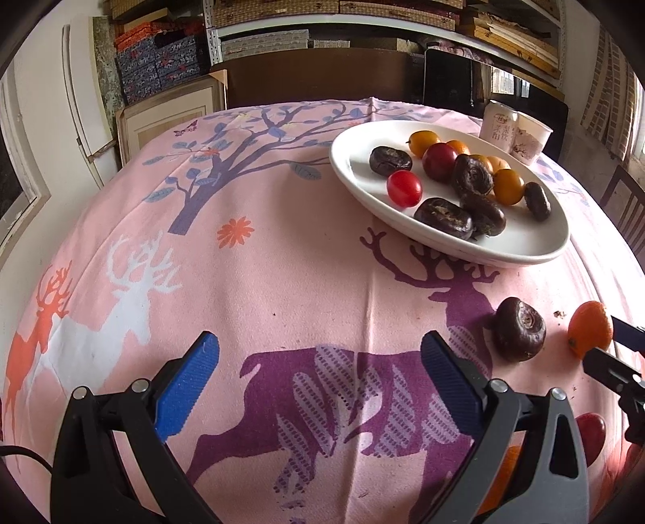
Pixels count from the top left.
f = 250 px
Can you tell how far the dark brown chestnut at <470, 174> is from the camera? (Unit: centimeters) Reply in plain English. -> That's 18.6 cm.
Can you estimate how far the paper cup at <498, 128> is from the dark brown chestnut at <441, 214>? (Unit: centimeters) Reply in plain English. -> Around 31.1 cm, point to point.
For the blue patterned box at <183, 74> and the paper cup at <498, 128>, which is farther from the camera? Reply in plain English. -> Probably the blue patterned box.
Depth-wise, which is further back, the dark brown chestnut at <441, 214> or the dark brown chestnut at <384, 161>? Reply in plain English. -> Looks like the dark brown chestnut at <384, 161>.
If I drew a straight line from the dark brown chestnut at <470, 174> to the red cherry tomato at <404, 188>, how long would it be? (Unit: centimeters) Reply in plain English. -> Looks like 7.7 cm.
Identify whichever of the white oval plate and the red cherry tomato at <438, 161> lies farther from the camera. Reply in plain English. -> The red cherry tomato is more distant.
